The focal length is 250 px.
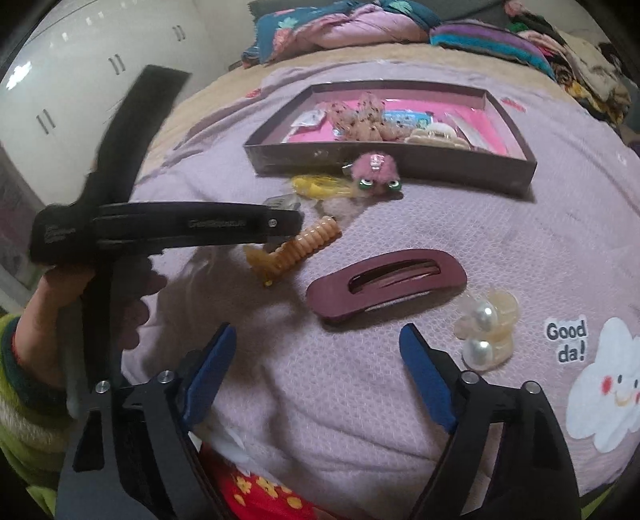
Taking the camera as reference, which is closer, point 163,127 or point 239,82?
point 163,127

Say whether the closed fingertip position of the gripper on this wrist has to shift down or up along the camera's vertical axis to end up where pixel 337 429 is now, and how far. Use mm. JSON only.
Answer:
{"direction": "down", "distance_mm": 60}

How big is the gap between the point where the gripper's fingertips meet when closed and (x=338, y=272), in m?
0.041

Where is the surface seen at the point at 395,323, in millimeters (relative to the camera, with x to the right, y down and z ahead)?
(47, 37, 142)

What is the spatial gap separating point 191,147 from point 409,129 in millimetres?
392

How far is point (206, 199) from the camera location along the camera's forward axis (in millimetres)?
268

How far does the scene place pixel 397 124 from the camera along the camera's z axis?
0.764 ft

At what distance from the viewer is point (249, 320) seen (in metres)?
0.167

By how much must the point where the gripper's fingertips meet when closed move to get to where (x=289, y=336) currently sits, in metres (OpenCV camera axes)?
(-0.019, 0.011, 0.025)

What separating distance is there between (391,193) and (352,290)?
10.2 cm

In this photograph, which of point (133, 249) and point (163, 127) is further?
point (163, 127)

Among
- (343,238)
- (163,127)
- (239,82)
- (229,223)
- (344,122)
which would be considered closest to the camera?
(229,223)

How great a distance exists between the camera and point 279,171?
0.259 m

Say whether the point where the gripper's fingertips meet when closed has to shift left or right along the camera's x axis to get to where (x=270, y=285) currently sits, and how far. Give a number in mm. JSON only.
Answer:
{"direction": "left", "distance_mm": 36}

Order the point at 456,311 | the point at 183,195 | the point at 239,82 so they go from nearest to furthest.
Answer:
the point at 456,311
the point at 183,195
the point at 239,82

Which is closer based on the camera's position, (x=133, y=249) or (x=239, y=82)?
(x=133, y=249)

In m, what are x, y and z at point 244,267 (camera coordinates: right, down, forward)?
(-0.060, 0.003, 0.196)

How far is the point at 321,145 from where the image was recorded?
0.212 meters

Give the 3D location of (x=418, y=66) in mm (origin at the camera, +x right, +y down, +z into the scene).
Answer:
(251, -491, 428)

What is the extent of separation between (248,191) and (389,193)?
0.149m

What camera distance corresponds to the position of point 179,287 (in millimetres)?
202

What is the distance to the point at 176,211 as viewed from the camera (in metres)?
0.091

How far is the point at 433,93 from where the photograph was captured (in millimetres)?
290

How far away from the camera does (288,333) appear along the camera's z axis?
155mm

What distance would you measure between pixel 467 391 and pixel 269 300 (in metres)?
0.140

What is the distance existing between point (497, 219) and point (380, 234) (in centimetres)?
10.3

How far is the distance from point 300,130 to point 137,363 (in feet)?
1.161
